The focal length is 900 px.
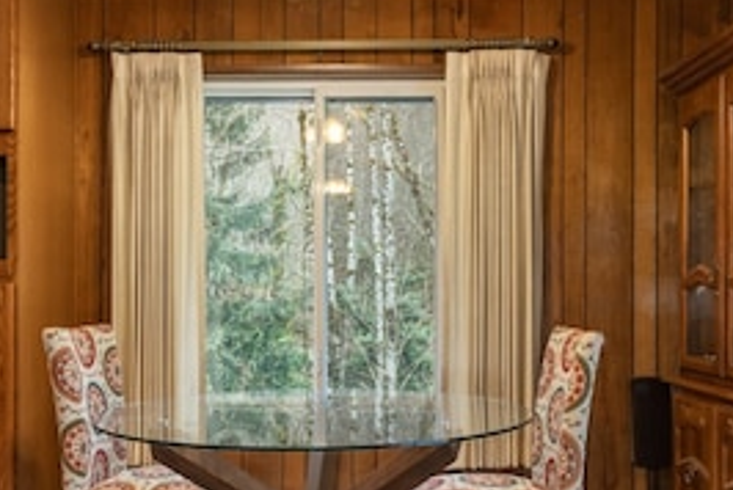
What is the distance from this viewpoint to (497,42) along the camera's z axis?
3.95 meters

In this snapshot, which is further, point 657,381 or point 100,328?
point 657,381

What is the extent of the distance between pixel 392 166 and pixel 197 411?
1.74m

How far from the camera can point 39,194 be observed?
3.52 metres

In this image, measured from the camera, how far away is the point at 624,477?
3930mm

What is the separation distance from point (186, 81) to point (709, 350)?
94.0 inches

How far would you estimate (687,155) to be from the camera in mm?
3685

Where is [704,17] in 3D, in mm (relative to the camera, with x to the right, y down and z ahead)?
(1454, -977, 4042)

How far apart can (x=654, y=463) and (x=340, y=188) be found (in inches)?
69.1

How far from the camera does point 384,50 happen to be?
398cm

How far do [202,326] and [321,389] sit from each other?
0.60 m

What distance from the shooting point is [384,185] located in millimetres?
4063

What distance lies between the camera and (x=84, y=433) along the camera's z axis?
8.89 ft

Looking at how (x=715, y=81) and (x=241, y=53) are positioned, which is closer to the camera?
(x=715, y=81)

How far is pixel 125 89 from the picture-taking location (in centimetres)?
390

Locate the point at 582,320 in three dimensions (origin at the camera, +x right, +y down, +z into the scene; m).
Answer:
(0.94, 0.34, 3.97)

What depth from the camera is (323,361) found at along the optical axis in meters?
4.00

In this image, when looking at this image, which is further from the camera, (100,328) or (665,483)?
(665,483)

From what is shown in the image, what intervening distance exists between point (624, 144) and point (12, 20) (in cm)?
256

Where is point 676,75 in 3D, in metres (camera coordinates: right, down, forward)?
(1.22, -0.66, 3.68)

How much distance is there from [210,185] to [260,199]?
0.23 metres
